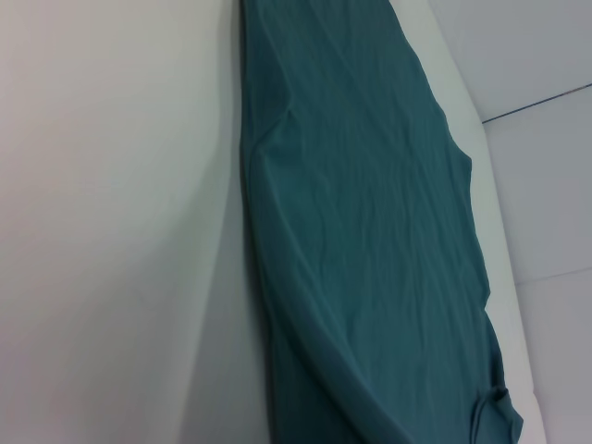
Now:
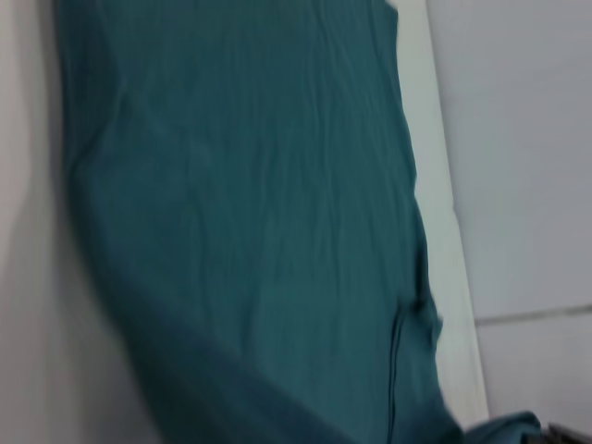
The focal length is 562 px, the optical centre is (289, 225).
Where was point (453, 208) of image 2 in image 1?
[534, 391]
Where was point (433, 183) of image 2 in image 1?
[514, 364]
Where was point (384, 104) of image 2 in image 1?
[467, 282]
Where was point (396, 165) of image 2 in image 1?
[482, 345]
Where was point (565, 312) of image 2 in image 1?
out of view
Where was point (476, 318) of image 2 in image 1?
out of view
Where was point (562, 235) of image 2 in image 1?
out of view
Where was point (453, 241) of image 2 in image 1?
[537, 429]
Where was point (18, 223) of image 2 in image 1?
[180, 409]
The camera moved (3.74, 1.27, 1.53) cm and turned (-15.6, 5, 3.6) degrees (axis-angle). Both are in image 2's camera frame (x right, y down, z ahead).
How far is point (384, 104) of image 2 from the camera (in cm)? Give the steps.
Same point in image 1: (467, 282)
Lens distortion: small
Corrected for the turn = (467, 282) rotated by (15.6, -5, -3.6) degrees = (414, 119)
Disparity in x = 414 − 384 = 30 px
Pixels from centre = 414 − 289 = 125 px
Depth = (focal length × move right − pixels from centre × move ahead) / disparity = (562 × 3.74 − 125 × 1.53) / 30 = (2101.88 − 191.25) / 30 = 1910.63 / 30 = 63.7 cm
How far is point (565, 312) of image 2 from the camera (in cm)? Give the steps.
Same point in image 1: out of view, so can't triangulate
Estimated depth ≈ 81.0 cm
